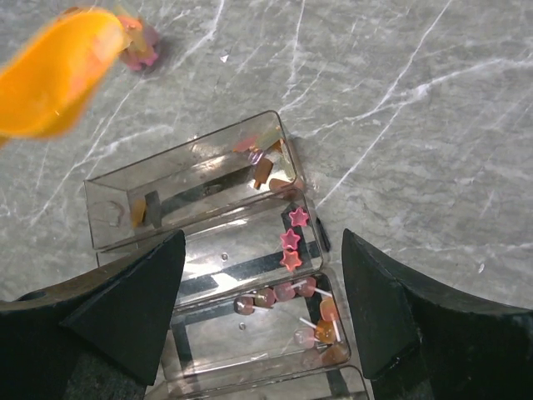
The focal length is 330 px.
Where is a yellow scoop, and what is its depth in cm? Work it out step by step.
Position in the image: (48, 83)
Edge pixels: (24, 49), (85, 107)
Span in the image = √((85 − 24)² + (107 − 49)²) = 84 px
Physical span ≈ 6.3 cm
Distance = focal length × physical span ÷ span in the image = 330 × 6.3 ÷ 84 = 24.8 cm
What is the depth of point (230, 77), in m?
0.40
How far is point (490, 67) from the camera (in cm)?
32.6
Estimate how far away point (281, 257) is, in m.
0.36
